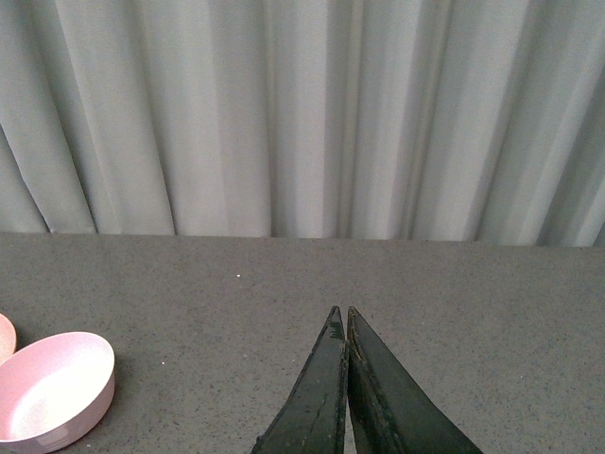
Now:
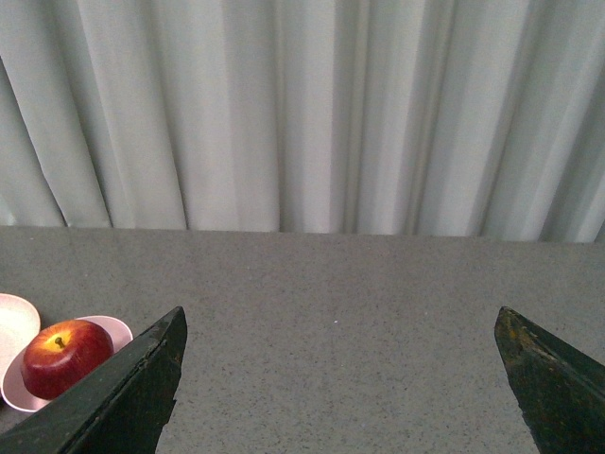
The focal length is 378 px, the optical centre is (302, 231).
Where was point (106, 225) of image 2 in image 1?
[90, 231]
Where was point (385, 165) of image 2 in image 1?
[380, 168]
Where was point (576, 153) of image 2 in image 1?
[575, 155]
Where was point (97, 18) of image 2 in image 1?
[75, 14]
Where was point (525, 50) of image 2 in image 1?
[524, 49]
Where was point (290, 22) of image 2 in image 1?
[280, 19]
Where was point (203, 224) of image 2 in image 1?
[192, 229]
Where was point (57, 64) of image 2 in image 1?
[34, 63]
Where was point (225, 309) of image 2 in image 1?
[214, 321]
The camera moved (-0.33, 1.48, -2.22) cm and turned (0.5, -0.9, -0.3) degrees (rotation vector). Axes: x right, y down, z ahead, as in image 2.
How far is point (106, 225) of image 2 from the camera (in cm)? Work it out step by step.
Match in image 1: (90, 231)
Lens distortion: small
Without the rotation = (90, 231) rotated by (-0.5, 0.9, 0.3) degrees = (98, 233)
Parallax in x = 98 - 106 = -8 px, too small to triangulate
Depth ≈ 71.2 cm
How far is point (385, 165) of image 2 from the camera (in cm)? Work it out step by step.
Match in image 1: (380, 168)
Lens distortion: small
Without the rotation = (380, 168) rotated by (-0.5, 0.9, 0.3) degrees = (386, 172)
Parallax in y = 172 - 165 = 7 px, too small to triangulate
Depth ≈ 64.9 cm
